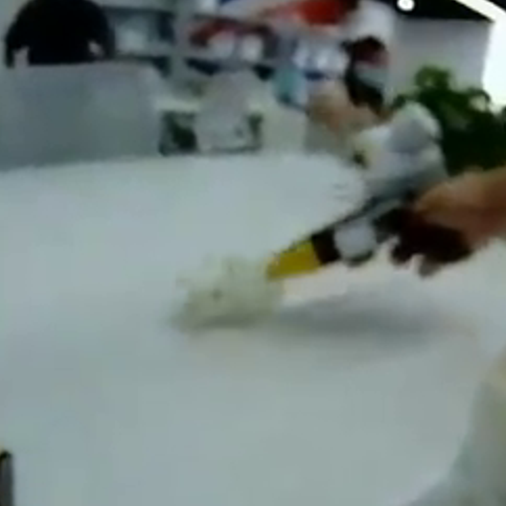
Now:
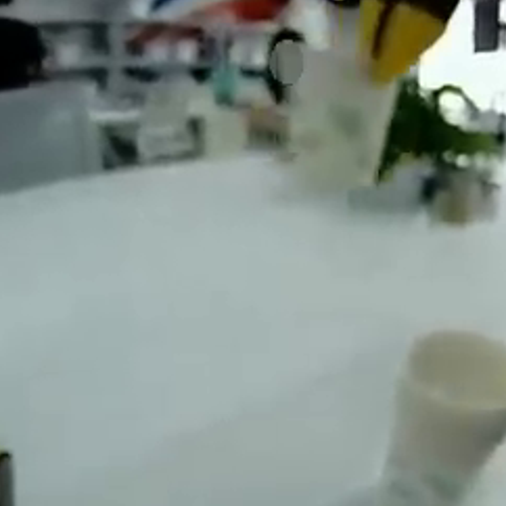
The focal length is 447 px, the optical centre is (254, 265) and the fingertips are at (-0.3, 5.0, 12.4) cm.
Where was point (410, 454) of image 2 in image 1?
[481, 462]
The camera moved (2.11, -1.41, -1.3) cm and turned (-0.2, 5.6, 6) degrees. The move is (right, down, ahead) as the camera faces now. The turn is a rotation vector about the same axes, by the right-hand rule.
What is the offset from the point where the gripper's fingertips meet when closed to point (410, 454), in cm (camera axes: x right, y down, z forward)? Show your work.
Match in image 1: (481, 462)
Lens distortion: too large to triangulate
Depth ≈ 22.6 cm
Right of the camera ≈ 8.8 cm
Down from the camera ≈ 10.7 cm
Offset = (right, down, depth) − fingertips = (8.8, 10.7, 22.6) − (-0.3, 5.0, 12.4) = (9.1, 5.7, 10.2) cm
Between the fingers? no
